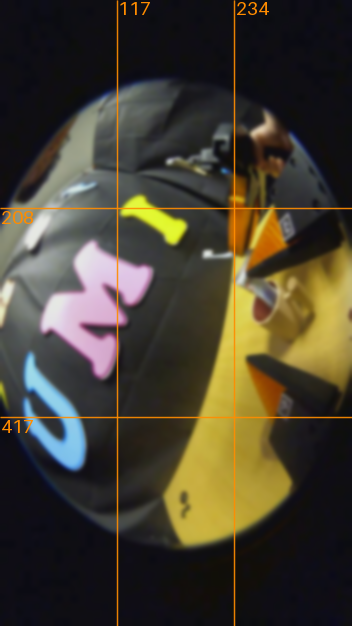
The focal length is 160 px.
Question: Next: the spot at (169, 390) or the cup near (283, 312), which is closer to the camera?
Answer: The cup near (283, 312)

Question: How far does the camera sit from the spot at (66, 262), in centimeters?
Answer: 36.6 centimetres

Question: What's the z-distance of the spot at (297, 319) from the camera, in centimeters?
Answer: 18.2 centimetres

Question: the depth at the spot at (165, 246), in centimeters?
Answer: 51.3 centimetres

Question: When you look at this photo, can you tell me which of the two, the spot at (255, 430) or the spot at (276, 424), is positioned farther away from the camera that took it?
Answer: The spot at (255, 430)

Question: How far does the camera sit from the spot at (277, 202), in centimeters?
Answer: 6.3 centimetres

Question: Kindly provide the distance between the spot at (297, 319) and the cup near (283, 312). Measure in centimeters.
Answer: 5.6 centimetres

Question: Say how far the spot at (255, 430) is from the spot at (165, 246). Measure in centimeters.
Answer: 58.7 centimetres

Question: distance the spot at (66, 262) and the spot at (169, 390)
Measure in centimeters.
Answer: 54.1 centimetres

